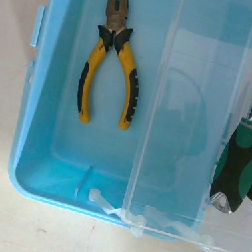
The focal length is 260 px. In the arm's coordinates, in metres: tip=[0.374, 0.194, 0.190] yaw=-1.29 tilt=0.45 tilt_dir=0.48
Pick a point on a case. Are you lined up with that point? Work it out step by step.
Case: at (52, 156)
Going straight down, the gripper lands at: (139, 121)
Gap right in the picture ≈ -0.089 m
Gap up in the picture ≈ -0.039 m
Picture right, in the arm's axes = (cos(yaw), sin(yaw)) = (cos(-1.29), sin(-1.29)) = (0.277, -0.961)
Picture up, in the arm's axes = (-sin(yaw), cos(yaw)) = (0.961, 0.277)
Move = gap right × picture right + gap up × picture up = -0.089 × (0.277, -0.961) + (-0.039) × (0.961, 0.277) = (-0.062, 0.075) m
Target = tip + move = (0.374, 0.194) + (-0.062, 0.075) = (0.312, 0.269) m
Distance to move = √((-0.062)² + 0.075²) = 0.097 m
Lined up (within 0.02 m)? 0.097 ≥ 0.02, so no
